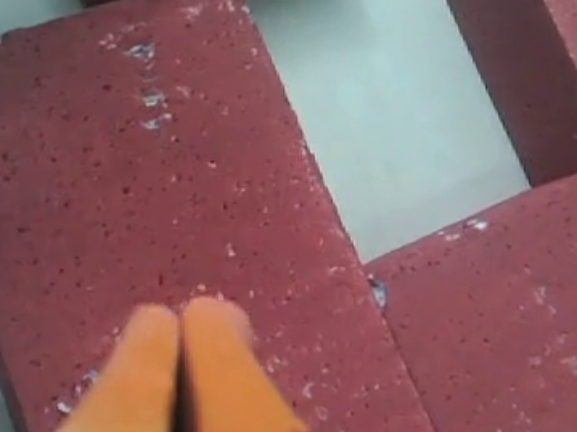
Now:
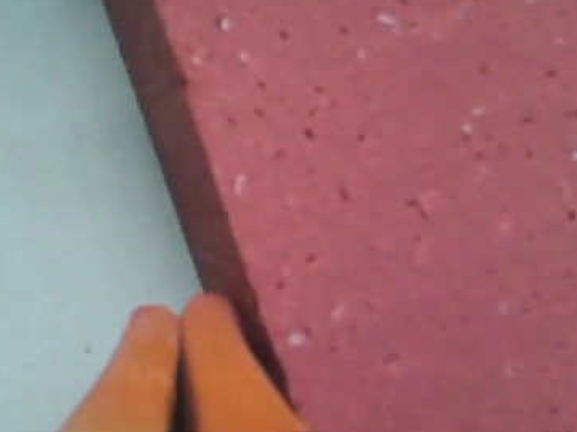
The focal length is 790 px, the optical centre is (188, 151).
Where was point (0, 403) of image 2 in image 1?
out of view
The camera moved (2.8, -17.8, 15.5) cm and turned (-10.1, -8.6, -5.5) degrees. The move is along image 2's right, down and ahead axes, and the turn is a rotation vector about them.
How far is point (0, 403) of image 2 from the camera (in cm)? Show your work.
Same point in image 1: out of view, so can't triangulate
Depth by eye ≈ 14.4 cm
